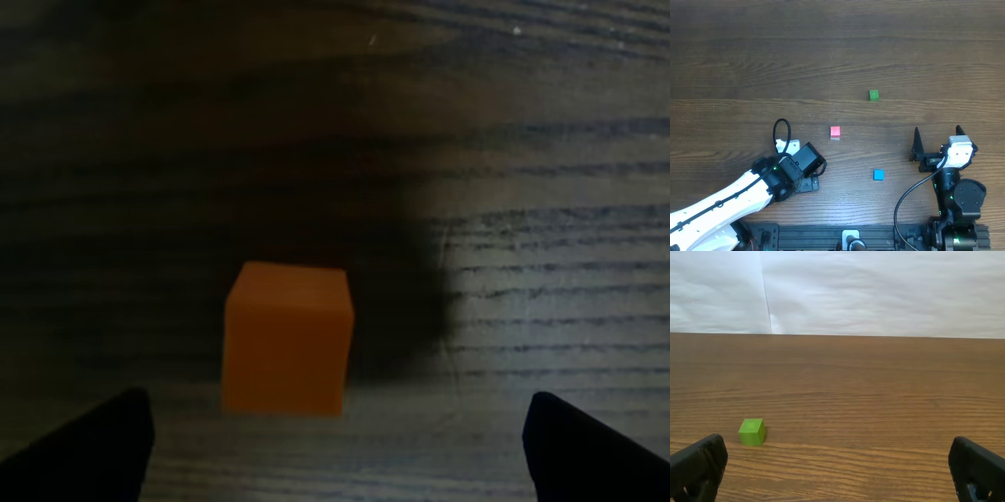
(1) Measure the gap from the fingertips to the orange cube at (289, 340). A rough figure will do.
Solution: 0.02 meters
